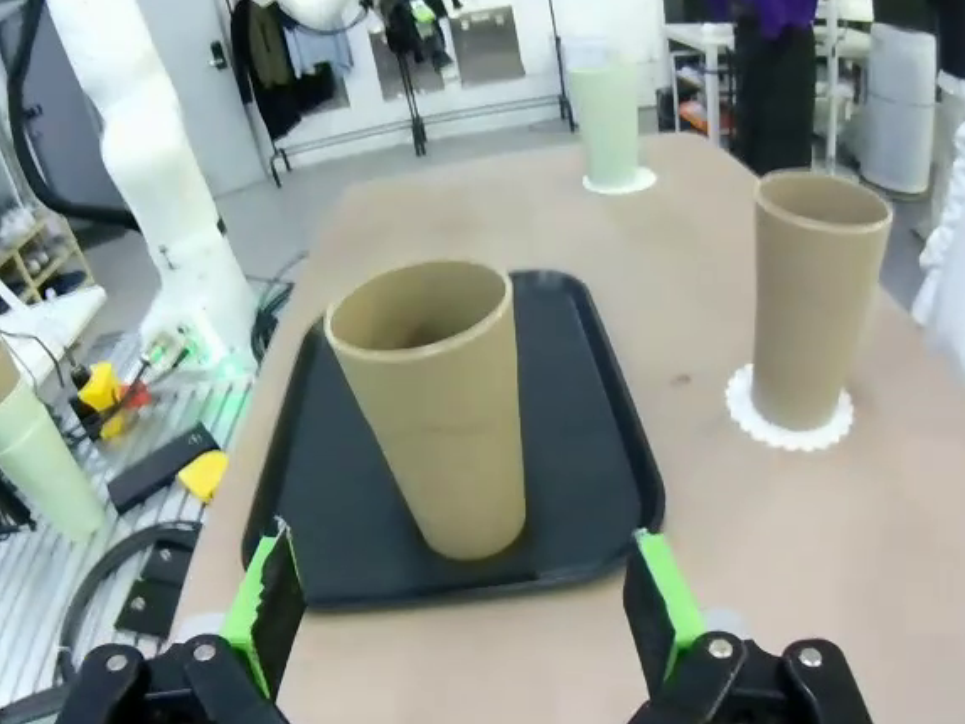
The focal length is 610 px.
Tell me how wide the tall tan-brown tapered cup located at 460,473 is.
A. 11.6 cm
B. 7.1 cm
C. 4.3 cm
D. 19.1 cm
B.
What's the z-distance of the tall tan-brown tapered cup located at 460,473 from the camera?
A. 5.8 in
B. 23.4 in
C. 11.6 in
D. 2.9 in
C.
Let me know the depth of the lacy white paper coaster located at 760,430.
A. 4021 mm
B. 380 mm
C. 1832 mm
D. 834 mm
B.
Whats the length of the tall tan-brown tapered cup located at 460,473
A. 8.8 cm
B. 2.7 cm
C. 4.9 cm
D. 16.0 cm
D.
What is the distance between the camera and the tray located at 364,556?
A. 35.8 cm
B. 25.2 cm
A.
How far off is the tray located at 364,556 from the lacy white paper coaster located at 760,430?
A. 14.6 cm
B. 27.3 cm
B.
